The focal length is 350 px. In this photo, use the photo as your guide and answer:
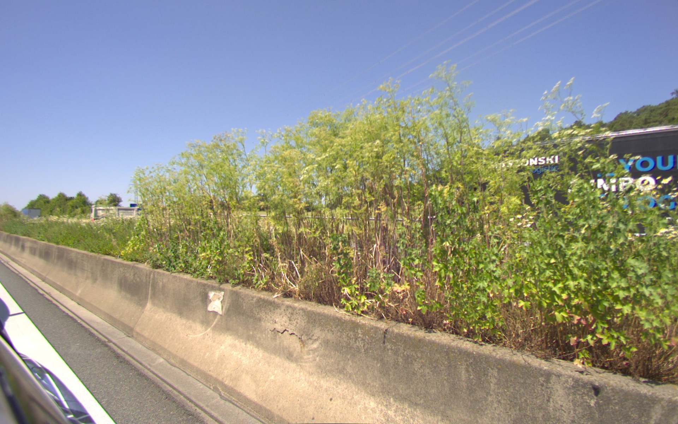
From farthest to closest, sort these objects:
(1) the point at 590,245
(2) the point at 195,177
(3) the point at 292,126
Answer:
(2) the point at 195,177 > (3) the point at 292,126 > (1) the point at 590,245

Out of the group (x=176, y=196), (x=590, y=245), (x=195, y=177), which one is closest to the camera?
(x=590, y=245)

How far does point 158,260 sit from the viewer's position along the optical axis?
4661 millimetres

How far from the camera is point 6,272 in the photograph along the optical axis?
9.90 m

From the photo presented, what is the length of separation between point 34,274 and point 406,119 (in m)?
11.0

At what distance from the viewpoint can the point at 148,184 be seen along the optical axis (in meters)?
4.89

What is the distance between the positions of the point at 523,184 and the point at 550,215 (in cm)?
26

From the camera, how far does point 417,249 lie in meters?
3.62

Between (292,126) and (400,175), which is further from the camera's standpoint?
(292,126)

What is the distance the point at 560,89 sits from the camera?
7.48 ft

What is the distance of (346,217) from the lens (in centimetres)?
261

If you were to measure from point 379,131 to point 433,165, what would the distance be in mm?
572

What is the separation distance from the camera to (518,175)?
232 centimetres

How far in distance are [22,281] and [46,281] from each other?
935 millimetres

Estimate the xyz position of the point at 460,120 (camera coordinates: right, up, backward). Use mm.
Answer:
(887, 613, -2468)

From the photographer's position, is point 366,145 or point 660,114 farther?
point 660,114

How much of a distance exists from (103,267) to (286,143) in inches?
169

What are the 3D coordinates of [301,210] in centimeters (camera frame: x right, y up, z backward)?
(-30, 0, -322)

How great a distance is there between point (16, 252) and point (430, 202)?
52.1 ft

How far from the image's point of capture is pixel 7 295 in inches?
267

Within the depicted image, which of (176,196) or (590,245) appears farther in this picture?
(176,196)

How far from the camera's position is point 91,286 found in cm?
627

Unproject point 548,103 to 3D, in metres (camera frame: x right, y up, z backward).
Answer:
(1.39, 0.67, -2.28)
